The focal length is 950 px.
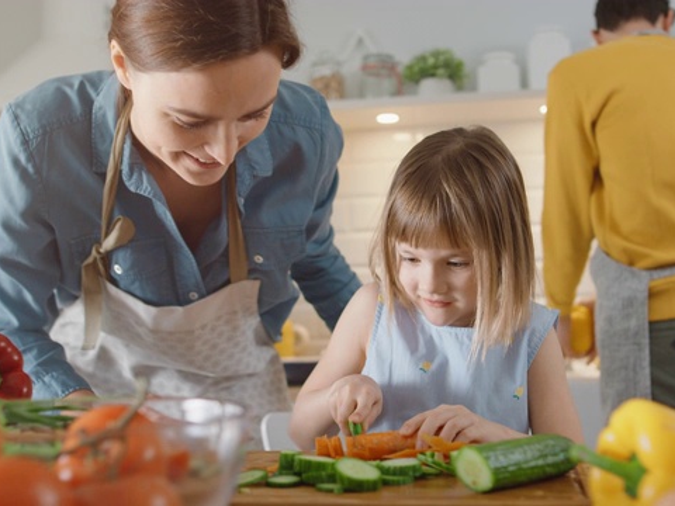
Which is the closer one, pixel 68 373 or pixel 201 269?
pixel 68 373

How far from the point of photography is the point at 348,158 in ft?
11.9

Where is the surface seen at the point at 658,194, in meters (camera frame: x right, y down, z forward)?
(0.73, -0.13, 2.11)

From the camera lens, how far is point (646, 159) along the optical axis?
2118mm

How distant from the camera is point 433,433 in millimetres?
1136

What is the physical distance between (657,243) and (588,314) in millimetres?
537

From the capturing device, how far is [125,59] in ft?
4.47

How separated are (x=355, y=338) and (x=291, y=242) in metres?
0.23

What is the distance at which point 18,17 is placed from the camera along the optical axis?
3.79 meters

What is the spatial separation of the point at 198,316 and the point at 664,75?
1.21 metres

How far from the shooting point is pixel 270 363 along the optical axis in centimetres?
186

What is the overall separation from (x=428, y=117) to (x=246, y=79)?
2182 mm

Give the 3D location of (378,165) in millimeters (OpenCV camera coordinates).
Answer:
(158, -334, 3594)

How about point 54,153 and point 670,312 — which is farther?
point 670,312

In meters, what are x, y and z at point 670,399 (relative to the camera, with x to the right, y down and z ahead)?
(0.74, 0.33, 2.08)

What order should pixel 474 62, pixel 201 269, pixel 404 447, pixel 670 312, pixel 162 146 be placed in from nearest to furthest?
pixel 404 447 → pixel 162 146 → pixel 201 269 → pixel 670 312 → pixel 474 62

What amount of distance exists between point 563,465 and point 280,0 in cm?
80

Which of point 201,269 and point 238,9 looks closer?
point 238,9

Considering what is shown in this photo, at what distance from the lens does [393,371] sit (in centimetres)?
154

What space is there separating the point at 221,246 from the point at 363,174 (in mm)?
1968

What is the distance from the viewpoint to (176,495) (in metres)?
0.50

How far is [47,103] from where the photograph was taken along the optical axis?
1.53 m

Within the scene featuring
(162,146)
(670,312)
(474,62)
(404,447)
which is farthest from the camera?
(474,62)
